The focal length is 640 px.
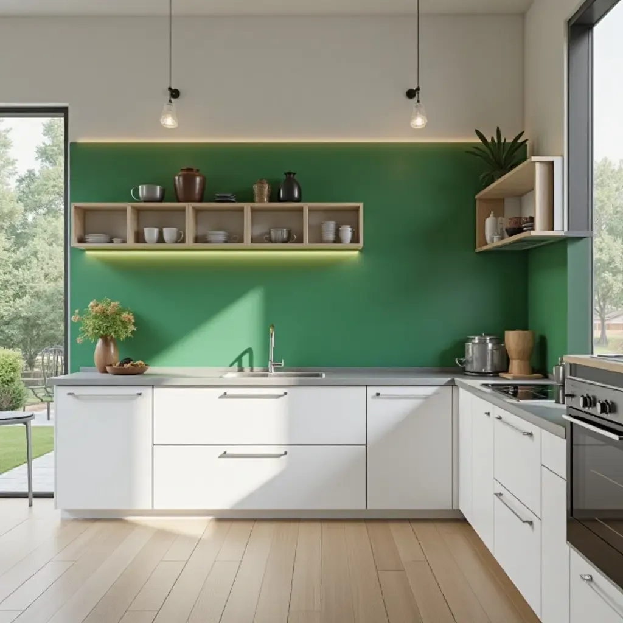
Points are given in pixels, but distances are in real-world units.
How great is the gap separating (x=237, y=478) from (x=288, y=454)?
1.05 ft

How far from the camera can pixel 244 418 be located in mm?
3721

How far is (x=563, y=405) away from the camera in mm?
2568

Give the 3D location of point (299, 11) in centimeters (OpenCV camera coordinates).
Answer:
(-8, -193, 415)

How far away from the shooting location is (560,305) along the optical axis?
139 inches

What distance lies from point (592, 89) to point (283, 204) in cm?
182

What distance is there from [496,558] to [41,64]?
4013 mm

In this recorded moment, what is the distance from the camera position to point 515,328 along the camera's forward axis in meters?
4.19

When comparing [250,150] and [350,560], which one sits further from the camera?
[250,150]

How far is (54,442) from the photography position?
12.4ft

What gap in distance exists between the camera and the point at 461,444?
3635mm

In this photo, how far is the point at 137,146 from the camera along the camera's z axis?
13.8ft

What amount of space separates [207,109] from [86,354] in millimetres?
1791

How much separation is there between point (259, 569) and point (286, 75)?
3.00 meters

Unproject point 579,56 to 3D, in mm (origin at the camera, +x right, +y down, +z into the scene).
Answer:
(1410, -1339, 3389)

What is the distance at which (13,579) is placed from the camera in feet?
9.51

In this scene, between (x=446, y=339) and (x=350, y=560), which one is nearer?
(x=350, y=560)

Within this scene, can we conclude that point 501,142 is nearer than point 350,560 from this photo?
No

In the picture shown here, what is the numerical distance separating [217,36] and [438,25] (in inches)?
57.1

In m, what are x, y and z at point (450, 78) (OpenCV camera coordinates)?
(0.91, -1.52, 4.20)

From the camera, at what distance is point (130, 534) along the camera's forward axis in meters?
3.53
